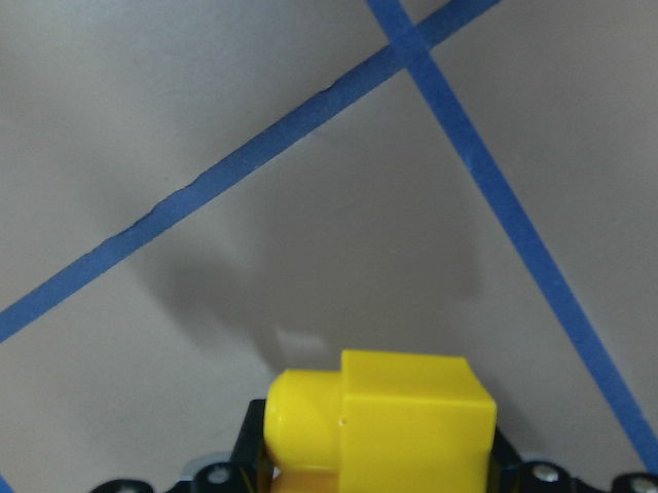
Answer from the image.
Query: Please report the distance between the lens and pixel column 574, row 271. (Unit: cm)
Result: That's 18.9 cm.
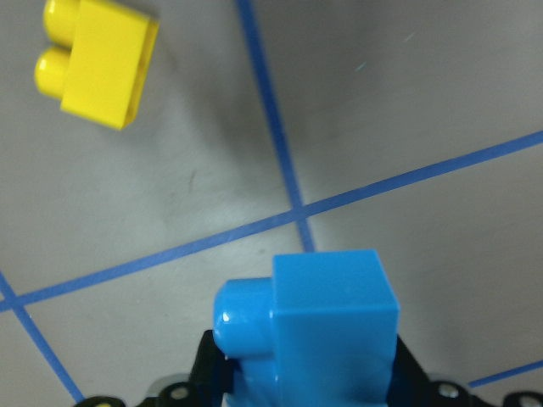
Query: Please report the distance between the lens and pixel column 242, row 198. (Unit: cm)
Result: That's 30.2 cm.
